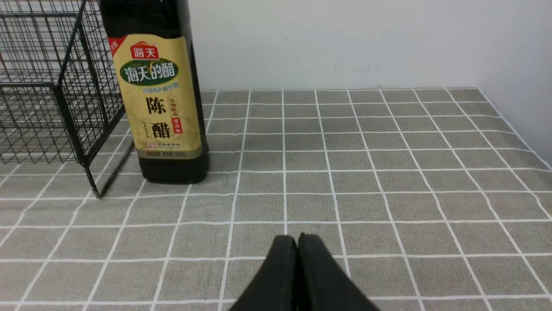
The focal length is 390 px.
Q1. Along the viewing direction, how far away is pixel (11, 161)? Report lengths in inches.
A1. 18.2

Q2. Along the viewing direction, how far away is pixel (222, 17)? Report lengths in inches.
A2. 20.9

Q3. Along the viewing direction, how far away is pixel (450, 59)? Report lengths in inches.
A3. 22.9

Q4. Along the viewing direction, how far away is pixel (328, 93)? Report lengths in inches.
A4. 23.4

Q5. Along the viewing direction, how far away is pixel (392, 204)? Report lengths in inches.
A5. 15.2

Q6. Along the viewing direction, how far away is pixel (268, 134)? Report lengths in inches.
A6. 19.5

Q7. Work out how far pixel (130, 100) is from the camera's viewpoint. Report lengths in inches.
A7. 13.6

